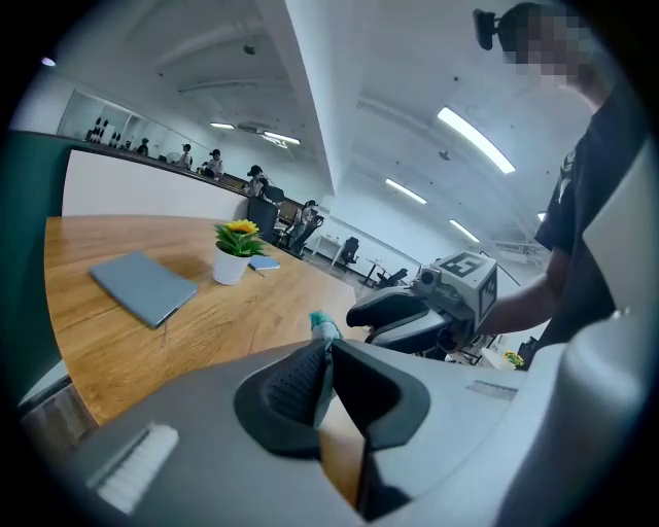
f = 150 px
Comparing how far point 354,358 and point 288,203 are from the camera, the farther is point 288,203.
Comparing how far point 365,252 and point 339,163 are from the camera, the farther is point 365,252.
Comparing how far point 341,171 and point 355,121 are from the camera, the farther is point 341,171.
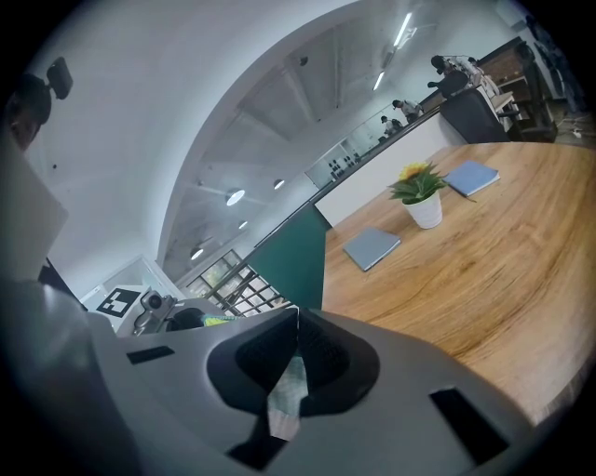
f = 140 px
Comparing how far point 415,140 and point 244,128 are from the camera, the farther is point 244,128.
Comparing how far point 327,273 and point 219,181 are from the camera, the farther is point 219,181.
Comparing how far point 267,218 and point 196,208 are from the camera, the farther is point 267,218.
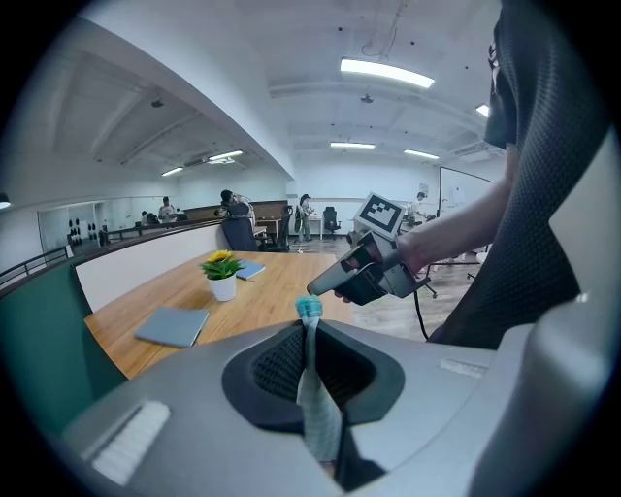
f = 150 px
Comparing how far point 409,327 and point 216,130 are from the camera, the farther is point 216,130.
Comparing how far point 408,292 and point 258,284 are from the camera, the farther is point 258,284.
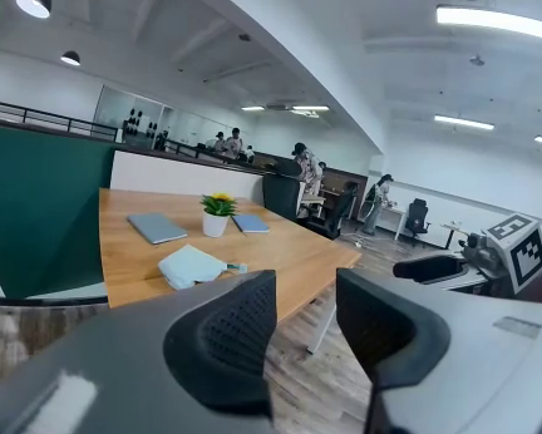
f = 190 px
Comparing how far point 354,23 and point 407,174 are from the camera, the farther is point 407,174.
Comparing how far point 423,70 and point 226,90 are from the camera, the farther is point 226,90.
